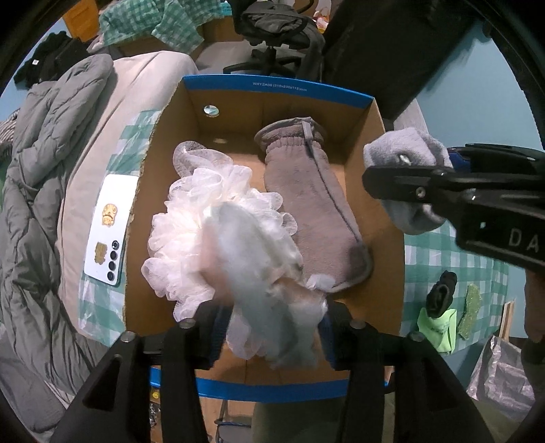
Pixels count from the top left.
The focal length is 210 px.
How far away from the viewer does the box seen at (375, 293) sit, in inches? Tell me briefly. Answer: The box seen at (375, 293) lies at roughly 7.4 inches from the camera.
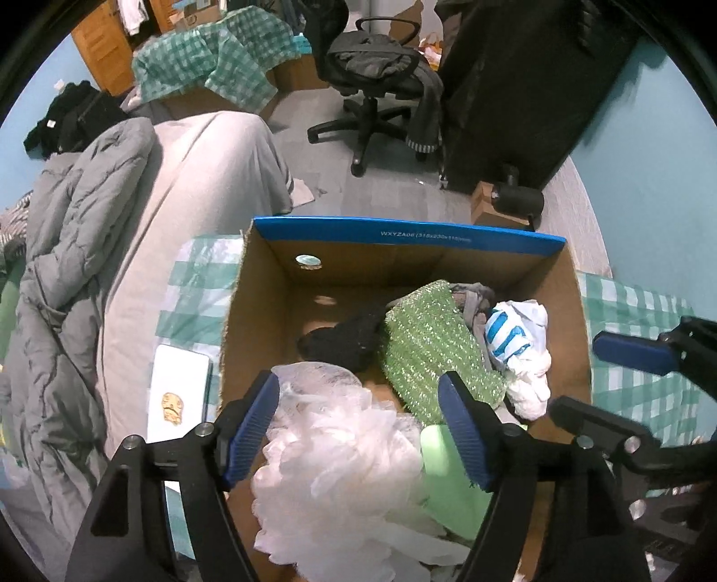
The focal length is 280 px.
How far away from the viewer does the box seen at (403, 233) sit, in inches? Tell me briefly. Answer: The box seen at (403, 233) lies at roughly 6.5 inches from the camera.
